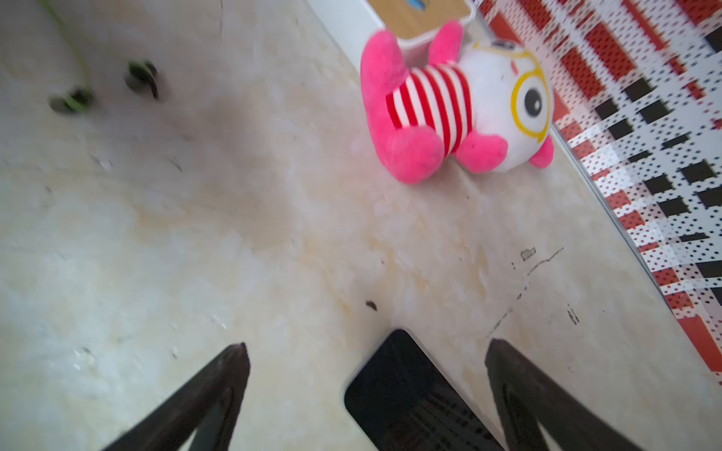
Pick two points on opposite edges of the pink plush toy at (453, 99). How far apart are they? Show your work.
Actual size ≈ 17.4 cm
Edge pixels: (366, 110), (550, 88)
Size in pixels = sqrt((550 - 366)^2 + (110 - 88)^2) = 185 px
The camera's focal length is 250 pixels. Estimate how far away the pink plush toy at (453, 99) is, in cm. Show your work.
Depth = focal length * actual size / size in pixels = 250 * 17.4 / 185 = 23.5 cm
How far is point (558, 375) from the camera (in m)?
0.251
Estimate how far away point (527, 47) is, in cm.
38.4
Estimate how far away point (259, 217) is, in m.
0.217
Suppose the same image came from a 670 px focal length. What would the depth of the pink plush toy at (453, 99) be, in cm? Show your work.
Depth = focal length * actual size / size in pixels = 670 * 17.4 / 185 = 63.0 cm
